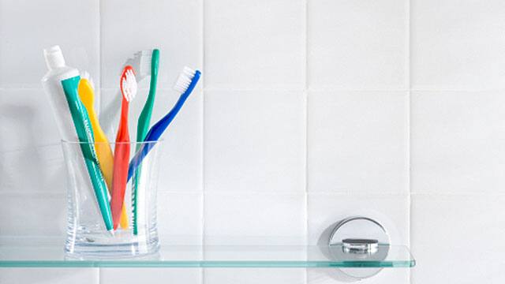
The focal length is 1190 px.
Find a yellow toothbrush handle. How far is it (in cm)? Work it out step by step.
Position in the image: (99, 142)
Edge pixels: (82, 79), (125, 229)
Size in pixels = √((125 - 82)² + (229 - 79)²) = 156 px
Physical size ≈ 15.5 cm
Distance from the camera = focal length × physical size / size in pixels = 1190 × 15.5 / 156 = 118.2 cm
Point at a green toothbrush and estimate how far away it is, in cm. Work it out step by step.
Position in the image: (144, 126)
Edge pixels: (133, 232), (155, 49)
Size in pixels = √((155 - 133)² + (232 - 49)²) = 184 px
Physical size ≈ 18.6 cm
Distance from the camera = focal length × physical size / size in pixels = 1190 × 18.6 / 184 = 120.3 cm
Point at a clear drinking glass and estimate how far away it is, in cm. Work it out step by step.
Position in the image: (90, 213)
Edge pixels: (109, 257), (114, 143)
Size in pixels = √((114 - 109)² + (257 - 143)²) = 114 px
Physical size ≈ 11.3 cm
Distance from the camera = focal length × physical size / size in pixels = 1190 × 11.3 / 114 = 118.0 cm
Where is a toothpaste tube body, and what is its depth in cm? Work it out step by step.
Position in the image: (75, 123)
Edge pixels: (48, 49), (111, 229)
Size in pixels = √((111 - 48)² + (229 - 49)²) = 191 px
Physical size ≈ 18.8 cm
Distance from the camera = focal length × physical size / size in pixels = 1190 × 18.8 / 191 = 117.1 cm
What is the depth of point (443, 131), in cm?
125.0
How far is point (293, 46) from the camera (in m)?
1.249
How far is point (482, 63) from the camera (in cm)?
124.4
